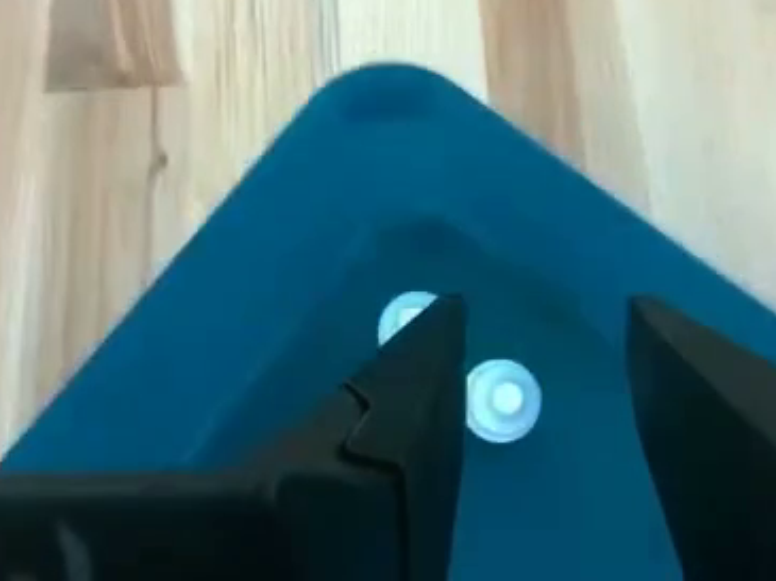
<question>Quick one: fingertip distance to the white cap at (x=504, y=388)? Answer in cm. Leave out the unit.</question>
<answer>4.0</answer>
